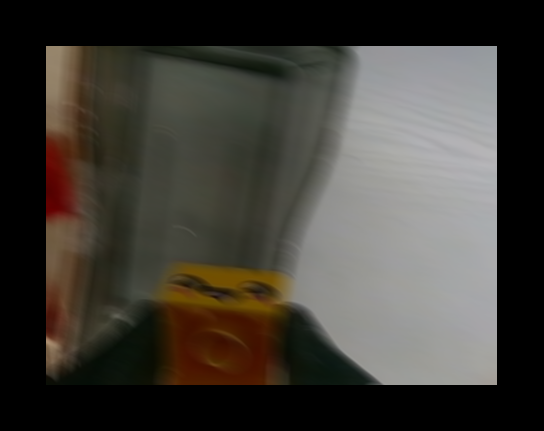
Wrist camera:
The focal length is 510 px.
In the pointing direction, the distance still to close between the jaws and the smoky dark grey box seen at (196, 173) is 9.0 cm.
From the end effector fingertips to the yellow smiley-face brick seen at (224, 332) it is 1.8 cm.
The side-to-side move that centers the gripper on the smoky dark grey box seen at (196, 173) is 1.3 cm to the left.
